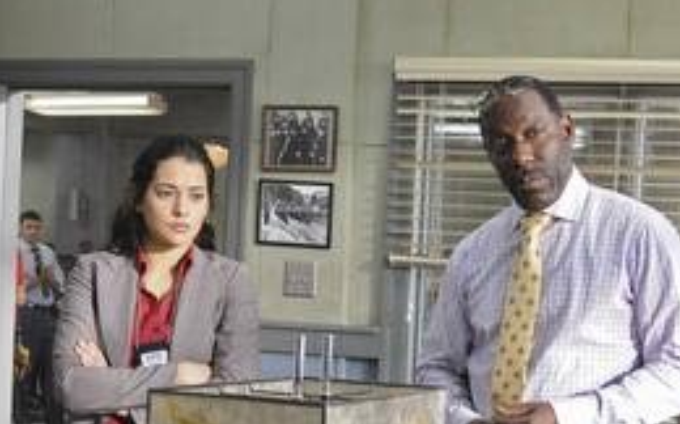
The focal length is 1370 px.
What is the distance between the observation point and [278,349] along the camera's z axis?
5451mm

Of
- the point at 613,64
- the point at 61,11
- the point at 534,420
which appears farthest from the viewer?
the point at 61,11

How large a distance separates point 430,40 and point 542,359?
2979 millimetres

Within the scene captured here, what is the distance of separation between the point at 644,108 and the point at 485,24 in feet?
2.35

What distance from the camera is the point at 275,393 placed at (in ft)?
5.22

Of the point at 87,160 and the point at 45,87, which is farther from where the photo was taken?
the point at 87,160

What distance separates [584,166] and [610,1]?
2.06 feet

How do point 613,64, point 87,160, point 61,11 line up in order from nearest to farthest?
point 613,64 < point 61,11 < point 87,160

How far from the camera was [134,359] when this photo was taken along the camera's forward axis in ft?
10.7

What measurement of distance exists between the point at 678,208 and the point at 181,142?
2373 mm

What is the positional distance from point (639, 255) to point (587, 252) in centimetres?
10

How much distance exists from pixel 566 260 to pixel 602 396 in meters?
0.30

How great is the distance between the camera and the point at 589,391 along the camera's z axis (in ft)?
8.45

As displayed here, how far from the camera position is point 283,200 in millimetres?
5532

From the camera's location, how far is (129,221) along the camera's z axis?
3.34 m

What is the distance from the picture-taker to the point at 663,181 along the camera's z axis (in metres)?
5.05

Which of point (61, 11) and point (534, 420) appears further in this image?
point (61, 11)

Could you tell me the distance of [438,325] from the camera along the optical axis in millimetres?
2824

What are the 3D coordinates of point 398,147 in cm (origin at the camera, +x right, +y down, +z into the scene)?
(23, -25, 540)

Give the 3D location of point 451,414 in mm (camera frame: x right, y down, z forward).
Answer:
(212, 388, 2606)

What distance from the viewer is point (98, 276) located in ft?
10.7

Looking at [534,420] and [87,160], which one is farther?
[87,160]

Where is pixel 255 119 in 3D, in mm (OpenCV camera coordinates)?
(-336, -369, 5621)
